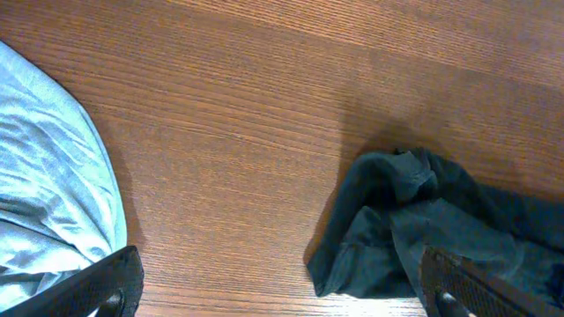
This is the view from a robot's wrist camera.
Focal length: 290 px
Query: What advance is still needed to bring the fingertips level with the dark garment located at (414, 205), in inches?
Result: 5.5 in
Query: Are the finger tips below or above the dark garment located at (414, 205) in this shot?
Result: Below
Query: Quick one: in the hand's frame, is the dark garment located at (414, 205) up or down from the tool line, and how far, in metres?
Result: Down by 0.077 m
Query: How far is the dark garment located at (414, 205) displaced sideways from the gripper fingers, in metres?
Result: Right by 0.118 m
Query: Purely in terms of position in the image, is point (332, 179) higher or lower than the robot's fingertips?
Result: Higher
